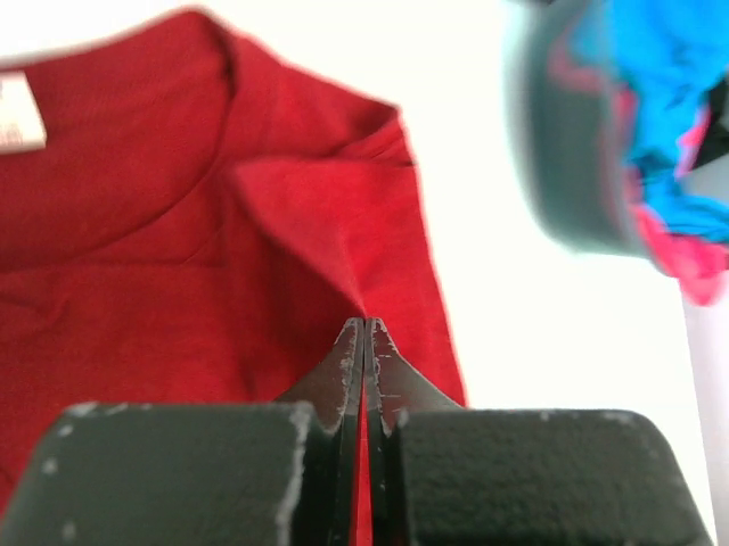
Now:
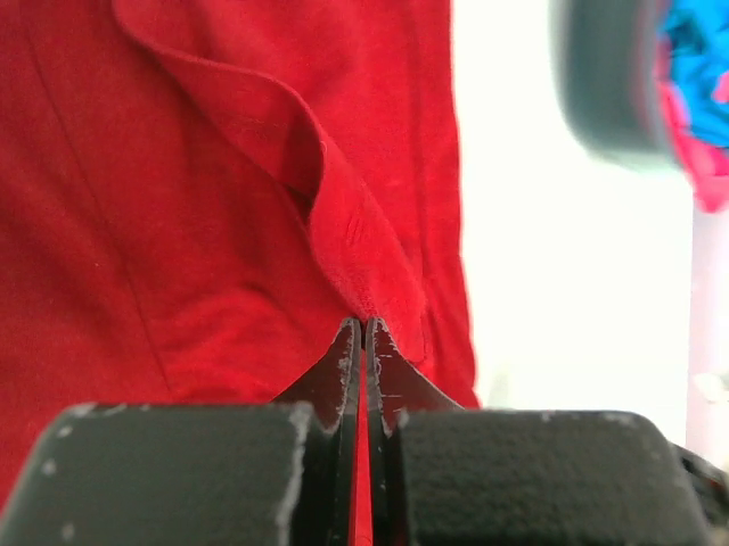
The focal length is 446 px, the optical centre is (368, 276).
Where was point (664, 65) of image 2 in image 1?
[635, 191]
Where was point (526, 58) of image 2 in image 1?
[496, 188]
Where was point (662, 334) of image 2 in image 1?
[667, 389]
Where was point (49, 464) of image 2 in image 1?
on the gripper
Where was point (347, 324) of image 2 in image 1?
on the gripper
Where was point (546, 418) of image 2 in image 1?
on the gripper
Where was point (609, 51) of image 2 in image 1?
[577, 168]
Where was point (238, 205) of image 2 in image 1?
hidden
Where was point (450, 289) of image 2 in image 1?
hidden
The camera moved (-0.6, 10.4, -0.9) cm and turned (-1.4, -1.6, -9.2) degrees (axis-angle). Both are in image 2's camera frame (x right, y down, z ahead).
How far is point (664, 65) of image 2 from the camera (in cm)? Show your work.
Same point in image 1: (635, 191)
Lens distortion: small
With the camera's turn undone = (635, 191) rotated by (1.4, 1.6, 9.2) degrees = (665, 224)
Disparity in y = 224 - 65 = 159 px
Pixels from centre = 224 - 276 = -52 px
Depth = (focal length * move down - pixels from centre * move ahead) / disparity = (446 * 10.4 - (-52) * (-0.9)) / 159 = (4638.4 - 46.8) / 159 = 4591.6 / 159 = 28.9 cm
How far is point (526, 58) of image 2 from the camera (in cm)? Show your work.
Same point in image 1: (496, 188)
Lens distortion: small
With the camera's turn undone = (496, 188) rotated by (1.4, 1.6, 9.2) degrees = (524, 199)
Disparity in y = 199 - 58 = 141 px
Pixels from centre = 199 - 276 = -77 px
Depth = (focal length * move down - pixels from centre * move ahead) / disparity = (446 * 10.4 - (-77) * (-0.9)) / 141 = (4638.4 - 69.3) / 141 = 4569.1 / 141 = 32.4 cm
